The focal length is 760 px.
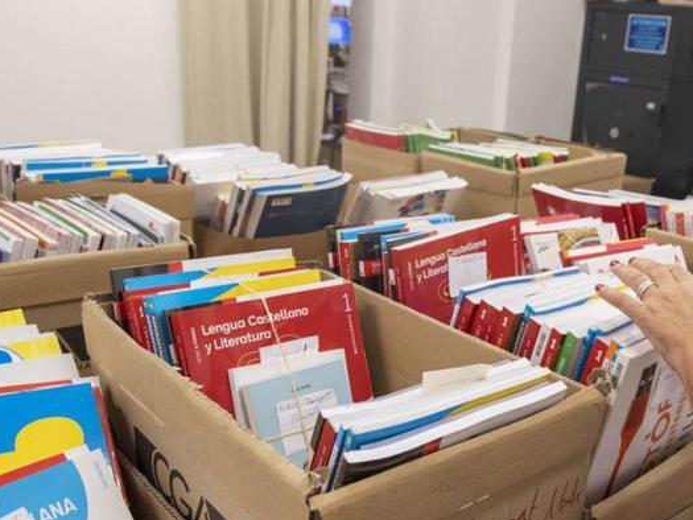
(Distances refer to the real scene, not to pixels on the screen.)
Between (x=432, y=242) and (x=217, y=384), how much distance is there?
0.45m

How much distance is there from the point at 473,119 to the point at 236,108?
4.76 feet

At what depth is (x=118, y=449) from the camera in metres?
1.09

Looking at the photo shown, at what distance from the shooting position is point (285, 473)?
672 millimetres

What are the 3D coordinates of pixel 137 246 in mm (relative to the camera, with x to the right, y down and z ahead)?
(-374, -21, 1473)

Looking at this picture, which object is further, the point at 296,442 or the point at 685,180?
the point at 685,180

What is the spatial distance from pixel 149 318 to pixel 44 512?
267mm

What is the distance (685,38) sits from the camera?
12.7 feet

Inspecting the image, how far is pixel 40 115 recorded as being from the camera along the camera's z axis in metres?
3.12

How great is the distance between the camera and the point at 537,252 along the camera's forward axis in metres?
1.37

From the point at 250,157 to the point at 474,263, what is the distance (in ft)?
3.44

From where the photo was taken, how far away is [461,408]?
0.76m

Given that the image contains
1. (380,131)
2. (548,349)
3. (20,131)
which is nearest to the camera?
(548,349)

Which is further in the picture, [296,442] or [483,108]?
[483,108]

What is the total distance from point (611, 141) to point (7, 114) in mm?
3010

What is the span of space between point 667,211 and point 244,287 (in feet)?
3.43

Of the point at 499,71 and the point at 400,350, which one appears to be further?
the point at 499,71

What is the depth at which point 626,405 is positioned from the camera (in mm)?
897

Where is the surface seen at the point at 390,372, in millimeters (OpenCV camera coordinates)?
(71, 177, 1177)

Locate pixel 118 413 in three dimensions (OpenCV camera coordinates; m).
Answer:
(-0.30, 0.21, 1.07)

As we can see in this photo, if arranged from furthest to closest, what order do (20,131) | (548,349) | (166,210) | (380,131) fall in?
(20,131)
(380,131)
(166,210)
(548,349)

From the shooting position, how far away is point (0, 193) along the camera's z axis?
195cm

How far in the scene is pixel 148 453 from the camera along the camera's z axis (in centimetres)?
100
